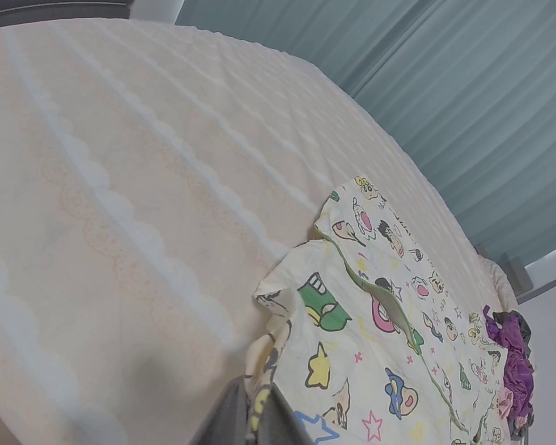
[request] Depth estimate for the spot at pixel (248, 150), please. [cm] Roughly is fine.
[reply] 24
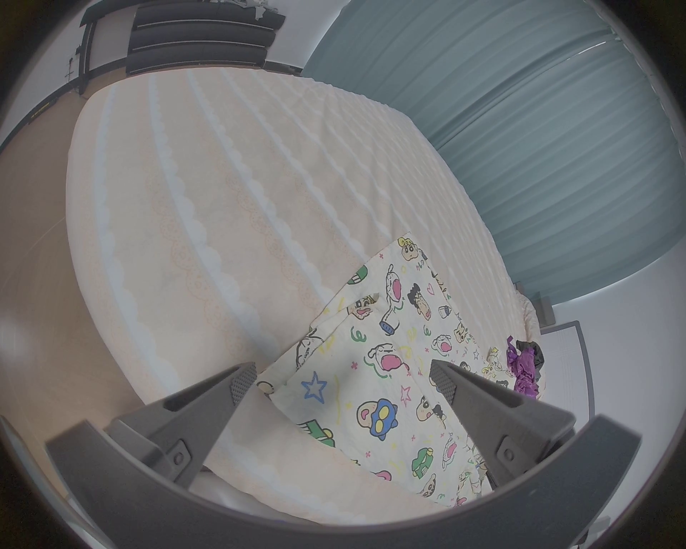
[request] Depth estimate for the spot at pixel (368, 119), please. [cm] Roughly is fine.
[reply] 48
